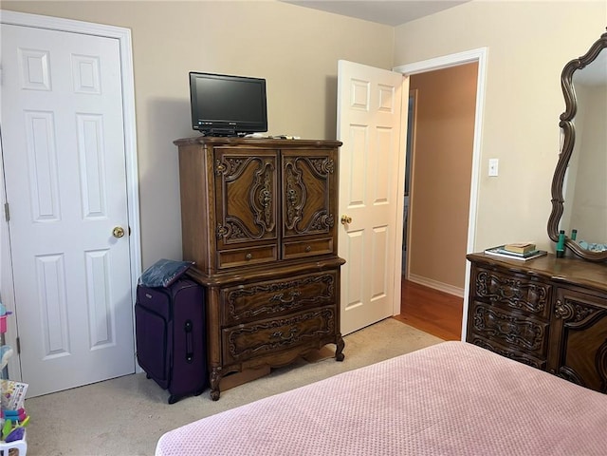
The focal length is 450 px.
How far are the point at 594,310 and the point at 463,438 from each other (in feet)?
4.05

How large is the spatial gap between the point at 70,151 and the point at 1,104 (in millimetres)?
391

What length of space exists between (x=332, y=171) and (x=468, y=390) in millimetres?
1793

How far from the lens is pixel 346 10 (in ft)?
10.9

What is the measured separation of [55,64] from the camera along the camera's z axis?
8.00 feet

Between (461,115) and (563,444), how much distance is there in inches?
147

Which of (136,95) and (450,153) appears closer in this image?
(136,95)

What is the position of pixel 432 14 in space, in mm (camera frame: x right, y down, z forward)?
(961, -1581, 3322)

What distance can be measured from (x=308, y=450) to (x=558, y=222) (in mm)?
2201

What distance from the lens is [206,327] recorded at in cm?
261

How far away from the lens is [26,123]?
94.9 inches

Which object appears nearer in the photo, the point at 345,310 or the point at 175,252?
the point at 175,252

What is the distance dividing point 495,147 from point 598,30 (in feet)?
2.76

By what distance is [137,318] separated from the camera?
8.86 feet

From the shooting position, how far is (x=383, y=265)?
3.78 metres

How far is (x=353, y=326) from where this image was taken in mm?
3598

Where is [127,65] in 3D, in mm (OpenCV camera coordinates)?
(-1033, -955, 2627)

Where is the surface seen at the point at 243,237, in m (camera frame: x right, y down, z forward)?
(-0.35, 0.06, 2.63)

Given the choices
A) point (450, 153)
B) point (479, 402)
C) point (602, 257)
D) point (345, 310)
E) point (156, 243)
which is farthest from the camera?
point (450, 153)

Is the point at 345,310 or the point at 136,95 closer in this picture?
the point at 136,95

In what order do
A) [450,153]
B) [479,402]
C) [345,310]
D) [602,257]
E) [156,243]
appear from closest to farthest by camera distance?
[479,402]
[602,257]
[156,243]
[345,310]
[450,153]

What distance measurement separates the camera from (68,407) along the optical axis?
2.50 meters

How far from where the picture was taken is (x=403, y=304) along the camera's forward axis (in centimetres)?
434
